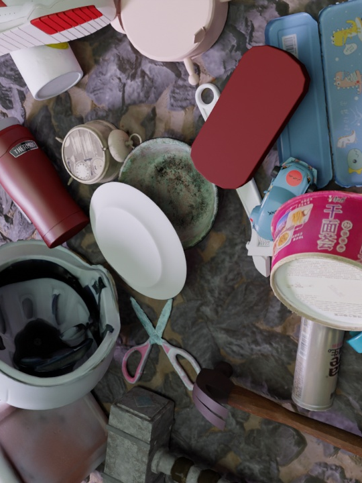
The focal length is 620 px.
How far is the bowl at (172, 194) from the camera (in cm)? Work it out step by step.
Opposite edges: (135, 146), (212, 225)
Actual span ≈ 15.1 cm
Span in pixels = √((212 − 135)² + (225 − 146)²) = 110 px
Distance from the camera = focal length × actual span ÷ span in pixels = 620 × 15.1 ÷ 110 = 85.1 cm
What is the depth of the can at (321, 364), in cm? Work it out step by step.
Opposite edges: (322, 325), (309, 410)
Actual span ≈ 10.9 cm
Span in pixels = √((322 − 309)² + (410 − 325)²) = 86 px
Distance from the camera = focal length × actual span ÷ span in pixels = 620 × 10.9 ÷ 86 = 78.6 cm
